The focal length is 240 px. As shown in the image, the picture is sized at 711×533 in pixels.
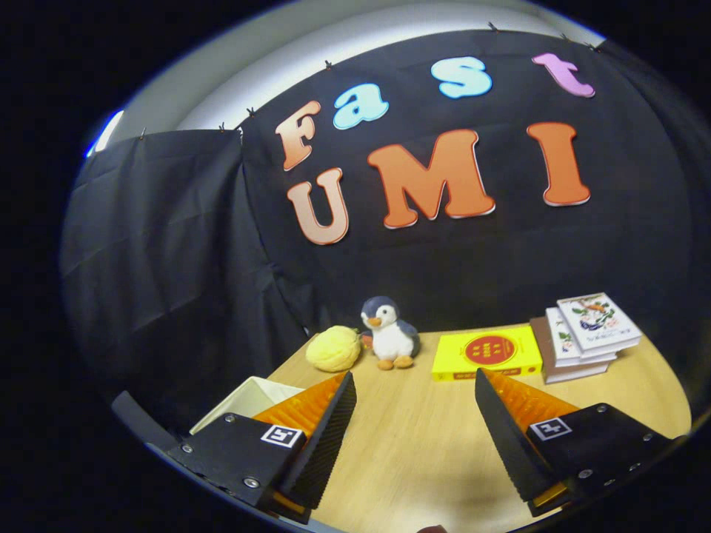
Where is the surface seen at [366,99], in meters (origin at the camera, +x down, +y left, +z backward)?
(-0.709, 0.006, -0.700)

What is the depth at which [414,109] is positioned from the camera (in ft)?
2.063

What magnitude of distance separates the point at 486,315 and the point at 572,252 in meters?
0.377

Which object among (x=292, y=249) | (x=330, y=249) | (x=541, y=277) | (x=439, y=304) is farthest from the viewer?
(x=292, y=249)

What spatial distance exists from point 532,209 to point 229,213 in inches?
51.49

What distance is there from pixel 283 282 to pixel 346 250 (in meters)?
0.445

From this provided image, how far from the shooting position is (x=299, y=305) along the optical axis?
1.212m

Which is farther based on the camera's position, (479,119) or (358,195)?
(358,195)

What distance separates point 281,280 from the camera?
47.57 inches

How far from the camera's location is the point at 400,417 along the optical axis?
41.5cm

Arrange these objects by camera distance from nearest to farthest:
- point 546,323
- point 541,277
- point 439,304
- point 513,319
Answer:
point 546,323
point 541,277
point 513,319
point 439,304

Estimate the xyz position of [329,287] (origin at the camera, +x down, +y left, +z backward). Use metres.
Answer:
(0.109, 0.123, -1.111)

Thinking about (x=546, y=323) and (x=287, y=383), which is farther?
(x=287, y=383)

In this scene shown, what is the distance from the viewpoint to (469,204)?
64.3 centimetres

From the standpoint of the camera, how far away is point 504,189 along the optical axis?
57.0cm

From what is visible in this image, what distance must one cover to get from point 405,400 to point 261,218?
3.808 ft

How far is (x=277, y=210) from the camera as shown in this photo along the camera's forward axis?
3.716 feet

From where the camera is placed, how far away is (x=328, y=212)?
37.62 inches

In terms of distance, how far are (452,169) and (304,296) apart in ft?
3.097

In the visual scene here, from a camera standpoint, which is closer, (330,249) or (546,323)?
(546,323)

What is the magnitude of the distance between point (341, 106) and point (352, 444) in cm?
119.8

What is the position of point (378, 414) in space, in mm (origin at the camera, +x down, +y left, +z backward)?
(376, -30, -448)

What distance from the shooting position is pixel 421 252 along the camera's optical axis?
2.576 feet
